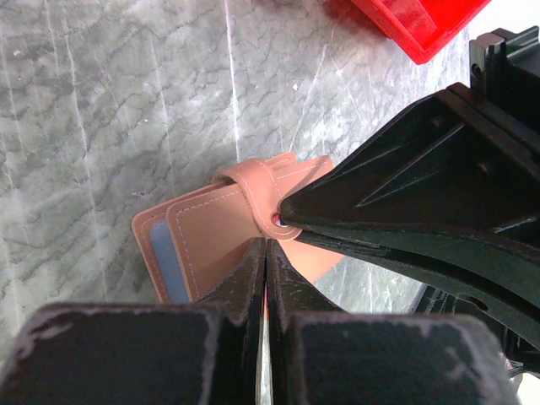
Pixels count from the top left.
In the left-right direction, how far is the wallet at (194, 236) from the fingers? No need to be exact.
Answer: left: 3 cm
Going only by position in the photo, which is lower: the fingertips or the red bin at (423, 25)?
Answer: the fingertips
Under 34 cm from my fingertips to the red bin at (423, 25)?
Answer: yep
